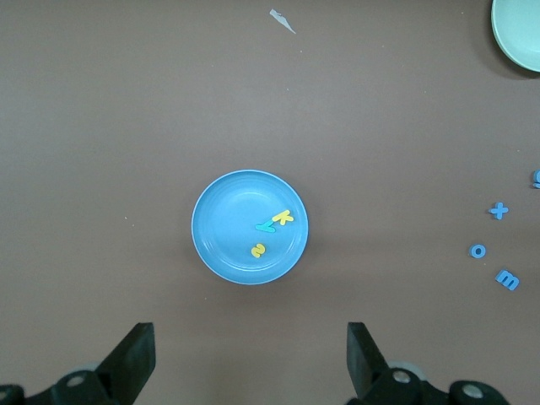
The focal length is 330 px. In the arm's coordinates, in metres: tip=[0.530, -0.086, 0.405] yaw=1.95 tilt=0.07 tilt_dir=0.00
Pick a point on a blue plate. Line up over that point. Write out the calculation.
Blue plate: pixel (242, 200)
Where the gripper would land: (272, 207)
Gap right in the image ≈ -0.052 m
Gap up in the image ≈ 0.013 m
Image right, in the arm's axes = (cos(yaw), sin(yaw)) = (cos(1.95), sin(1.95)) = (-0.370, 0.929)
Image up, in the arm's axes = (-sin(yaw), cos(yaw)) = (-0.929, -0.370)
Move = gap right × image right + gap up × image up = -0.052 × (-0.370, 0.929) + 0.013 × (-0.929, -0.370) = (0.007, -0.053) m
Target = tip + move = (0.530, -0.086) + (0.007, -0.053) = (0.537, -0.139) m
Distance to move = √(0.007² + (-0.053)²) = 0.053 m
Lined up already (within 0.02 m)? 0.053 ≥ 0.02, so no
